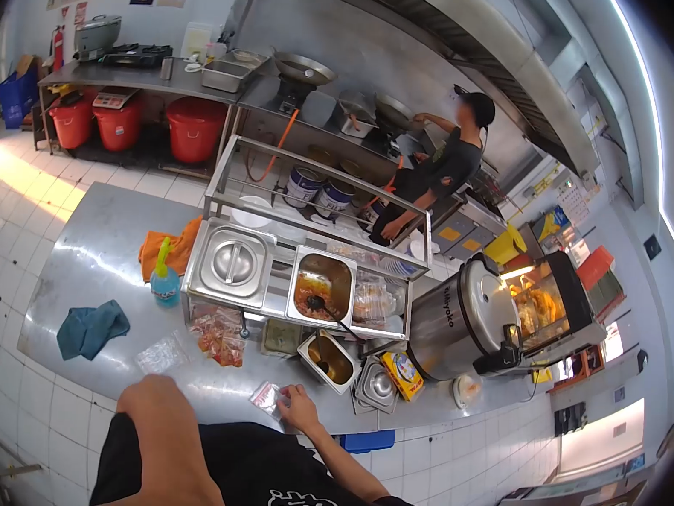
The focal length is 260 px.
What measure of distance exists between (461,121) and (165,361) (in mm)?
1671

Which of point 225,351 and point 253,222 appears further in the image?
point 253,222

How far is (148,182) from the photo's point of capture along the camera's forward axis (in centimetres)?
160.9

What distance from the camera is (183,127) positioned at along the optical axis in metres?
1.55

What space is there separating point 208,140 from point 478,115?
183.1 cm

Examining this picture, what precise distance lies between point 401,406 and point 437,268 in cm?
244.6

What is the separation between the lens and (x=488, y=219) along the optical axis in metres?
2.37

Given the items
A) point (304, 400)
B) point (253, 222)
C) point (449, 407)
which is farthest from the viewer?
point (449, 407)

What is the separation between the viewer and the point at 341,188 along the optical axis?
2171 mm

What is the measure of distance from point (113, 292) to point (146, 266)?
0.14 m

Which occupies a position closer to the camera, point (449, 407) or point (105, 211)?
point (105, 211)

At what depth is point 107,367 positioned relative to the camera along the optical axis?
422 millimetres

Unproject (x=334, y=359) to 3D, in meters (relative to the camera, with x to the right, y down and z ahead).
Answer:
(-0.004, 0.321, 0.747)

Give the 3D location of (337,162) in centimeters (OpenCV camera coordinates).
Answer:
(1.1, -86.2, 238.4)

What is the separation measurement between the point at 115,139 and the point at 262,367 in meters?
2.13

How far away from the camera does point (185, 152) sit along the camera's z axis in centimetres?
170.2

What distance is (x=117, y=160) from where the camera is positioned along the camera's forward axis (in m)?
1.54

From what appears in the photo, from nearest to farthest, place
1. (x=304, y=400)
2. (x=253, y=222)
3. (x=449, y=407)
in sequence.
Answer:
(x=304, y=400) < (x=253, y=222) < (x=449, y=407)

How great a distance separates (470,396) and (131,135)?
113.92 inches

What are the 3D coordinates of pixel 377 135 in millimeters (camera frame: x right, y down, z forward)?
(325, -911, 1878)

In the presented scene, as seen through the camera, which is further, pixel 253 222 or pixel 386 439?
pixel 386 439

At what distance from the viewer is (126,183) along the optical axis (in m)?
1.48

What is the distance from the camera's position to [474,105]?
1.10 m
